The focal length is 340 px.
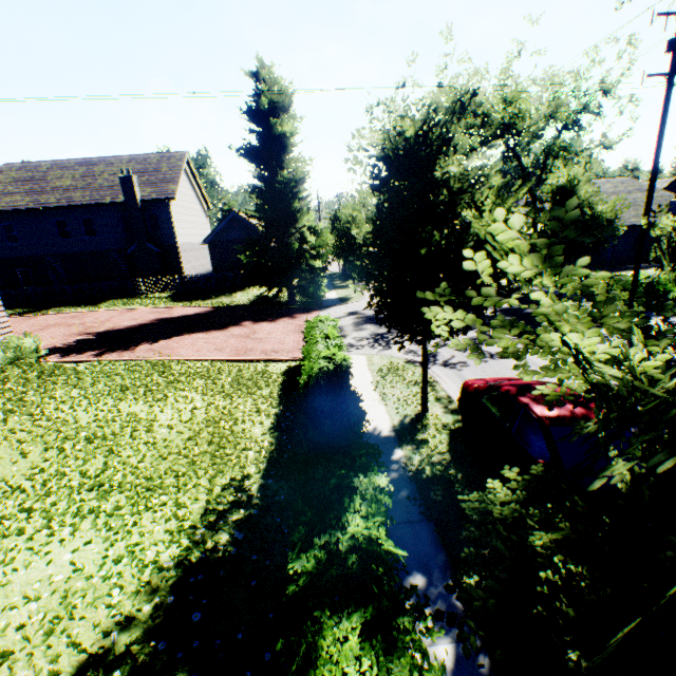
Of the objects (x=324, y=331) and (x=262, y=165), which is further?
(x=262, y=165)

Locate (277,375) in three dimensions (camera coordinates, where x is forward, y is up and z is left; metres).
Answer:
(12.03, -1.33, 2.16)

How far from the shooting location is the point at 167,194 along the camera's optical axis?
87.6ft

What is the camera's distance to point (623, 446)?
513 centimetres

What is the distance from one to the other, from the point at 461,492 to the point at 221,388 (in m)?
7.55

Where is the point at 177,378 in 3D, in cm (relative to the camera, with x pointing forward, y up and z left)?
(1122, -135, 531)

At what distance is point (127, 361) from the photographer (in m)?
12.7

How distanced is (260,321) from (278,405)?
1025cm

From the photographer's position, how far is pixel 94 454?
729 centimetres

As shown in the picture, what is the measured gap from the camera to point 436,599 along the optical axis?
176 inches

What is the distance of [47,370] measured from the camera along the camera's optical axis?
34.7ft

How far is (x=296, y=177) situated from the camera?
21.8 metres

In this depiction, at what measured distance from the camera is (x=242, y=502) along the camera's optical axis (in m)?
6.18

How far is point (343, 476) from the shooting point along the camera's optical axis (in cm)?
466

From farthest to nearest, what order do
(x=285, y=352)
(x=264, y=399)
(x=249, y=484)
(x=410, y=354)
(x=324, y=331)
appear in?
(x=285, y=352) > (x=410, y=354) > (x=324, y=331) > (x=264, y=399) > (x=249, y=484)

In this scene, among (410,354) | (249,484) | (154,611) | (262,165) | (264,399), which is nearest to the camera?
(154,611)

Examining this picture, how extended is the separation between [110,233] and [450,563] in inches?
1262

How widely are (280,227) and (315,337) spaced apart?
14.7 metres

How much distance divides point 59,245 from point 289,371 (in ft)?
87.8

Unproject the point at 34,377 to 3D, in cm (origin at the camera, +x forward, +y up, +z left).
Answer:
(977, -114, 877)

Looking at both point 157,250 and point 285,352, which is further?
point 157,250

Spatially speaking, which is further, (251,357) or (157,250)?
(157,250)

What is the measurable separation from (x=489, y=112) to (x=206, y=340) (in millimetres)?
25304
